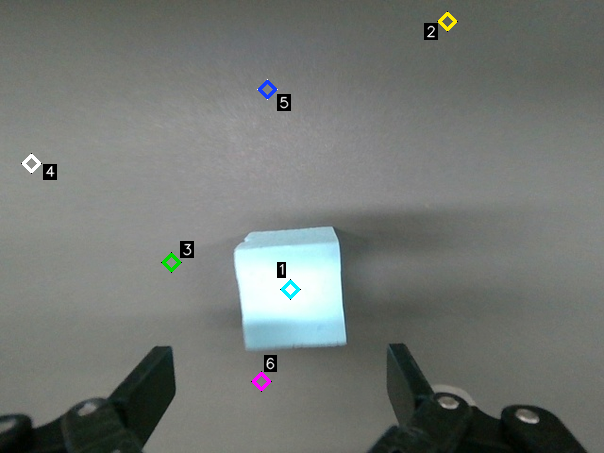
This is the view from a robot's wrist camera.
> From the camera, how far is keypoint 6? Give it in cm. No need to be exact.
27 centimetres.
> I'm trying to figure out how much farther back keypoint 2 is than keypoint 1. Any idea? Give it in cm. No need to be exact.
3 centimetres.
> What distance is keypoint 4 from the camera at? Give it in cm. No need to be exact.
25 centimetres.
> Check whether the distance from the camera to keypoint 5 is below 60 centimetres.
Yes.
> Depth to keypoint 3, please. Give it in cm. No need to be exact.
26 centimetres.
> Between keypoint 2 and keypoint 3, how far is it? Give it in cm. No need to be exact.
25 centimetres.
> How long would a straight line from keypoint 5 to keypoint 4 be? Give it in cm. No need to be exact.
17 centimetres.
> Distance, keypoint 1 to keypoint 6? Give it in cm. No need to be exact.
11 centimetres.
